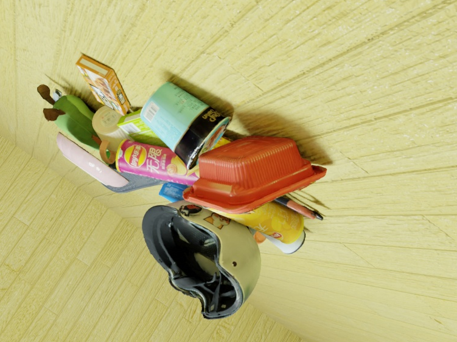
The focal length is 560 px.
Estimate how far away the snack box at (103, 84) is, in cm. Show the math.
Edge pixels: (86, 55), (122, 114)
Real span across the view ≈ 13.7 cm
Span in the image = √((122 - 86)² + (114 - 55)²) = 69 px
Depth = focal length · real span / span in the image = 560 · 13.7 / 69 = 111.2 cm
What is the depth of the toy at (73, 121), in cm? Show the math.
Edge pixels: (38, 86), (98, 150)
Real span across the view ≈ 21.3 cm
Span in the image = √((98 - 38)² + (150 - 86)²) = 88 px
Depth = focal length · real span / span in the image = 560 · 21.3 / 88 = 135.5 cm
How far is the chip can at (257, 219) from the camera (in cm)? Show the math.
Edge pixels: (212, 209), (288, 243)
Real span across the view ≈ 16.3 cm
Span in the image = √((288 - 212)² + (243 - 209)²) = 83 px
Depth = focal length · real span / span in the image = 560 · 16.3 / 83 = 110.0 cm
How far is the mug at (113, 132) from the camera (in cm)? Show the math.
Edge pixels: (100, 107), (114, 162)
Real span across the view ≈ 12.6 cm
Span in the image = √((114 - 100)² + (162 - 107)²) = 57 px
Depth = focal length · real span / span in the image = 560 · 12.6 / 57 = 123.8 cm
